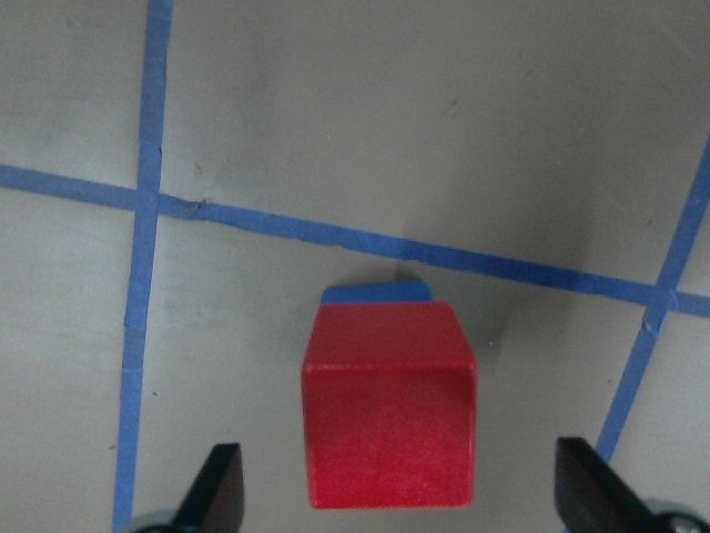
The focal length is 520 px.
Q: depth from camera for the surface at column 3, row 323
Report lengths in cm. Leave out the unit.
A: 24.4
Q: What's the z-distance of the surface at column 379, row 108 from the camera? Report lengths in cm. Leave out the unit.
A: 21.5
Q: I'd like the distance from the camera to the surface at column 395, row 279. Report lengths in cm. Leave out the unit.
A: 23.5
